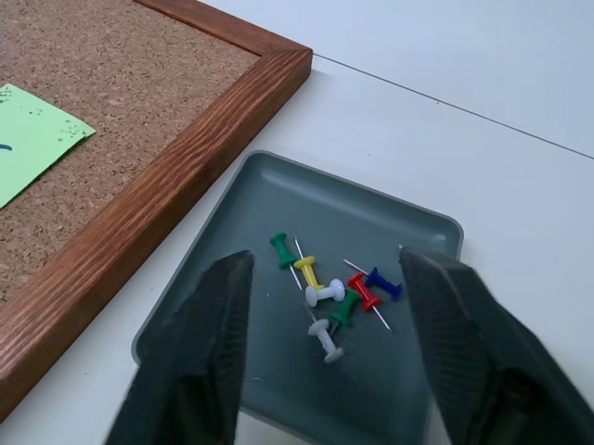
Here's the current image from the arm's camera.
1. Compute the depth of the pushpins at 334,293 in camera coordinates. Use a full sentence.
As far as I can tell, the pushpins at 334,293 are 13.4 centimetres from the camera.
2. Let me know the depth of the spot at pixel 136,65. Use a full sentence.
The spot at pixel 136,65 sits 16.9 centimetres from the camera.
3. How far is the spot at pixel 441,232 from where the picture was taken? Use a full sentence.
In this image, the depth of the spot at pixel 441,232 is roughly 14.8 centimetres.
